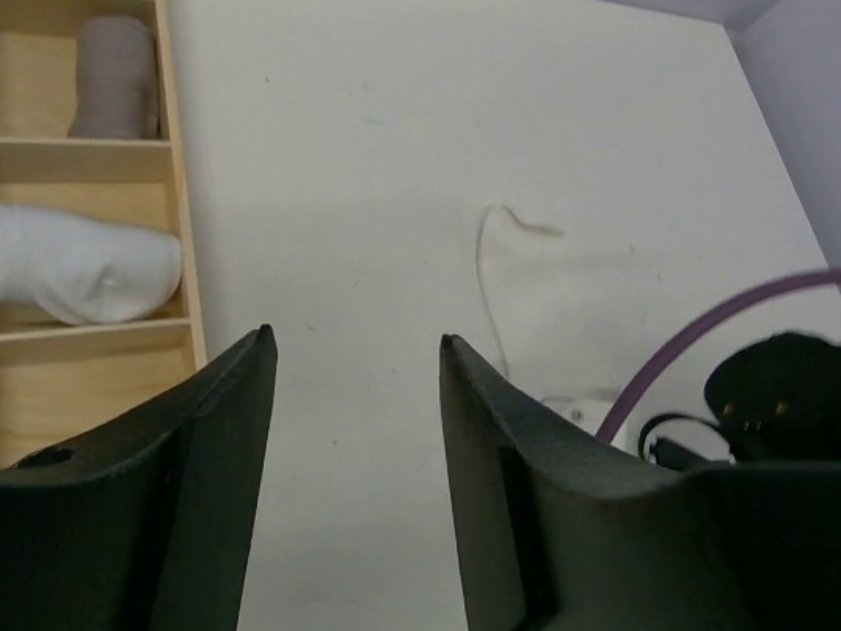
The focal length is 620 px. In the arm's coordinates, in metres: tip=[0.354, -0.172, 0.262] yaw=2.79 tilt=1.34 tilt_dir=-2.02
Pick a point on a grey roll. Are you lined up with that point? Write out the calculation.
Grey roll: pixel (118, 77)
Where the gripper would land if lowered straight down: (198, 465)
Offset right in the image: about -0.084 m
Offset up in the image: about 0.210 m
Image right, in the arm's axes = (cos(yaw), sin(yaw)) = (cos(2.79), sin(2.79)) = (-0.939, 0.344)
Image up, in the arm's axes = (-sin(yaw), cos(yaw)) = (-0.344, -0.939)
Move = offset right * image right + offset up * image up = -0.084 * (-0.939, 0.344) + 0.210 * (-0.344, -0.939) = (0.007, -0.226) m
Goal = tip + move = (0.354, -0.172) + (0.007, -0.226) = (0.361, -0.398) m
Distance to move = sqrt(0.007^2 + (-0.226)^2) = 0.226 m
Lined up (within 0.02 m)? 0.226 >= 0.02, so no
